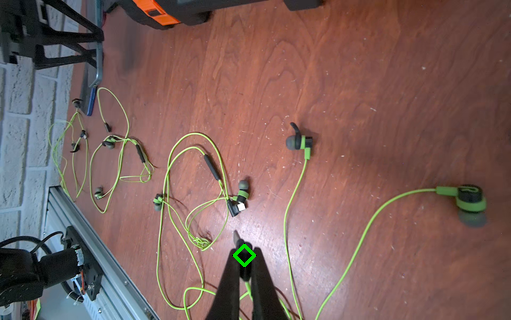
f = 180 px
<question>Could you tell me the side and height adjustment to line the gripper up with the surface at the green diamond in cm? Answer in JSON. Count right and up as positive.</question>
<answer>{"right_cm": -0.2, "up_cm": 1.2}</answer>
